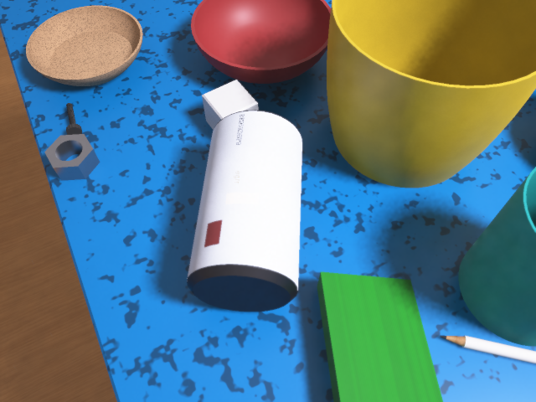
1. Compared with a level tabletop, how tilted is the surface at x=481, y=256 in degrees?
89
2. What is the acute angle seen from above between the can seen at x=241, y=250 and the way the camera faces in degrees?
4
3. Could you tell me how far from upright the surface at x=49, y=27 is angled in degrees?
25
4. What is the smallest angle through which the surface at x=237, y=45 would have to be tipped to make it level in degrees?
2
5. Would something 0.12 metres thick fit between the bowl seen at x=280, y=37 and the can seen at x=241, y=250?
nope
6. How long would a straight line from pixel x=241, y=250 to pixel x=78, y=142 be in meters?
0.19
